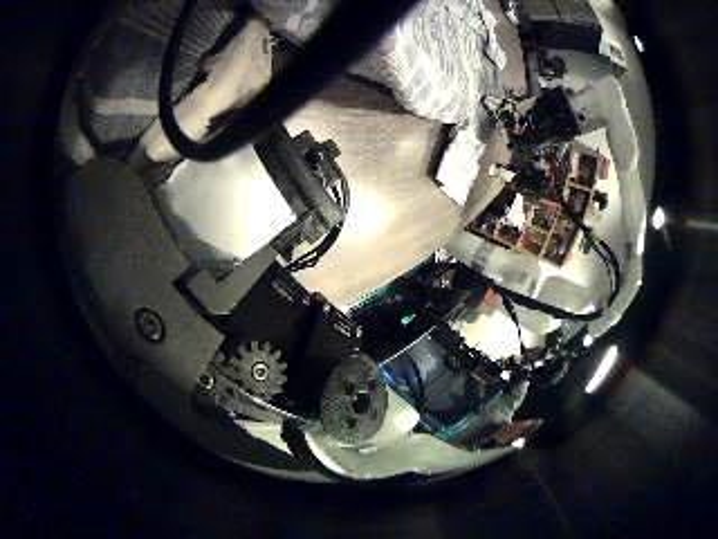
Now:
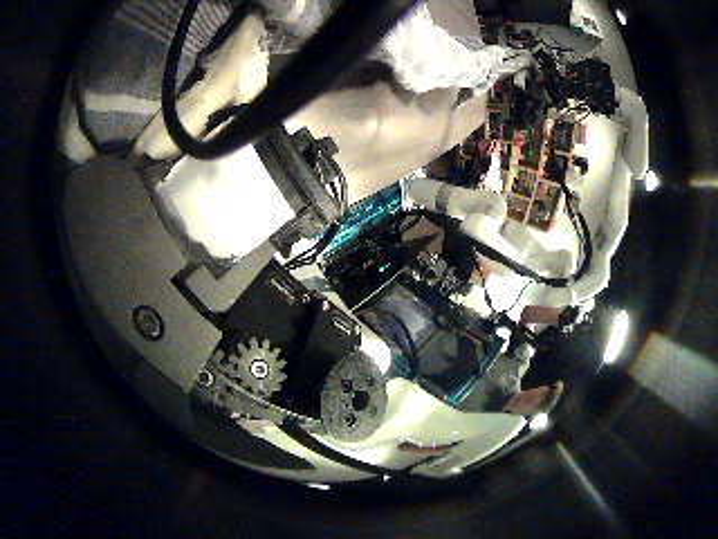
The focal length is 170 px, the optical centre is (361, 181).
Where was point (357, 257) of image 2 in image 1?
[383, 309]
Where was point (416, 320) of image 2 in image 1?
[427, 359]
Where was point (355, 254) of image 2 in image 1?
[381, 307]
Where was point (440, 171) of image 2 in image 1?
hidden
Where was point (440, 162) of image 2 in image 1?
hidden
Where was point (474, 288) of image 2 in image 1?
[482, 318]
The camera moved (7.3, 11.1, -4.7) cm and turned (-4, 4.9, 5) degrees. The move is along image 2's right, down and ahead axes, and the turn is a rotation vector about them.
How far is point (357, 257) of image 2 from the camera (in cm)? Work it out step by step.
Match in image 1: (383, 309)
Lens distortion: too large to triangulate
Depth by eye ≈ 51.5 cm
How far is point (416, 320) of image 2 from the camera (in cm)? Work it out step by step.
Match in image 1: (427, 359)
Lens distortion: too large to triangulate
Depth by eye ≈ 59.0 cm
